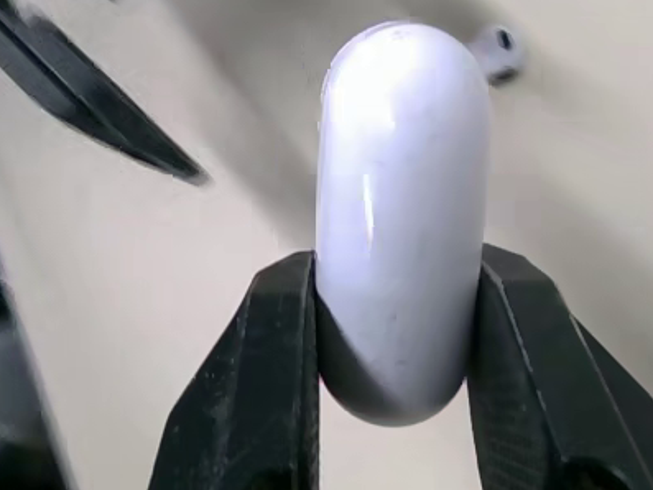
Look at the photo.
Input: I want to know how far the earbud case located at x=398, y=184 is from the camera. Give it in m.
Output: Roughly 0.074 m.
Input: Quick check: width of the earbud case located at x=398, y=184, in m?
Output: My estimate is 0.020 m.
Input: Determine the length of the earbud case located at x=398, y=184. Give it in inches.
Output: close to 1.9 in
